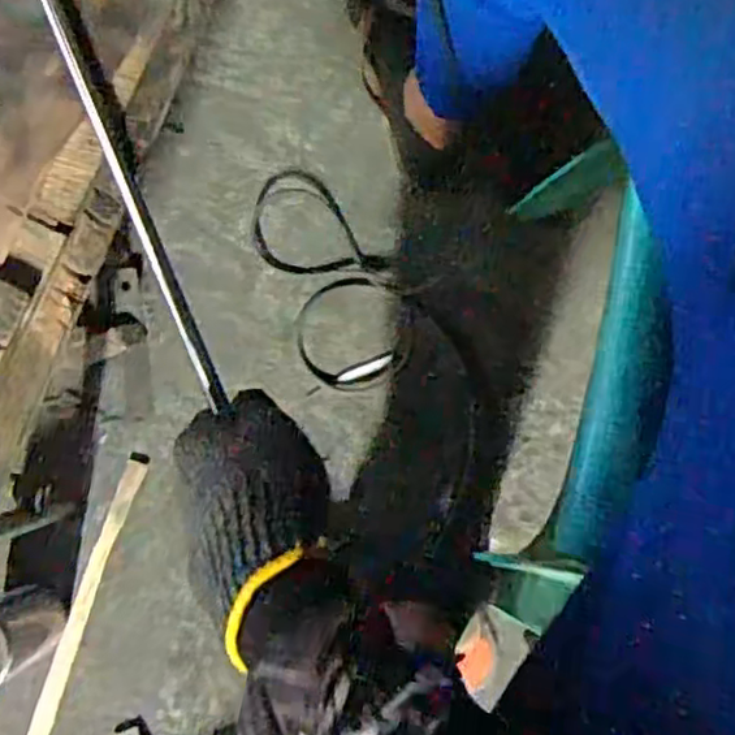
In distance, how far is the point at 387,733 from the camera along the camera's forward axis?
319 millimetres

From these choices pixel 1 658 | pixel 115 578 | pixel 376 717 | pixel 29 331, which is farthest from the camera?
pixel 115 578

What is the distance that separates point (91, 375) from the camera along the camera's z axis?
81.5cm

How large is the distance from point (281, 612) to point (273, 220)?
0.552m

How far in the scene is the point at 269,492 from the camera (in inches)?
16.09

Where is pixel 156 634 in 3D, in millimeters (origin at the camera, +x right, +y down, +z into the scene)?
(-196, 243, 802)

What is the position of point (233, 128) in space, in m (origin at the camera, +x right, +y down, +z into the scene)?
(-0.139, -0.249, 0.850)

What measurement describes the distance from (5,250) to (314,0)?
0.569 m

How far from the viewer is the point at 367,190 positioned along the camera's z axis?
0.861 metres

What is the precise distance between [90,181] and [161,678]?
0.516 m

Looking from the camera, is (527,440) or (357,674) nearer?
(357,674)

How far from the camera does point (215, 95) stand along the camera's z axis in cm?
84.9

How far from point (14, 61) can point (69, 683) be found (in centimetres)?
56.4

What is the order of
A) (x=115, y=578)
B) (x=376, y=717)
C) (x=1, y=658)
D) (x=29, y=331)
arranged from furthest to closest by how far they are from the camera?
(x=115, y=578) > (x=1, y=658) > (x=29, y=331) > (x=376, y=717)

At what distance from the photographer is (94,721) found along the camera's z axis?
0.779 meters

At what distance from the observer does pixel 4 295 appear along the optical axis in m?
0.439

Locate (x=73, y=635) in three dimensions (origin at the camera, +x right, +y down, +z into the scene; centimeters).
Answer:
(-26.8, 24.1, 78.4)

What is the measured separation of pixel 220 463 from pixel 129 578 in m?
0.440

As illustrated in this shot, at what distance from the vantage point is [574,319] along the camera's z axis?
0.851 metres

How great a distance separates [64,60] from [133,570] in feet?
1.645

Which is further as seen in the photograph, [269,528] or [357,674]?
[269,528]

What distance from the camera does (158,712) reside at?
0.792 metres
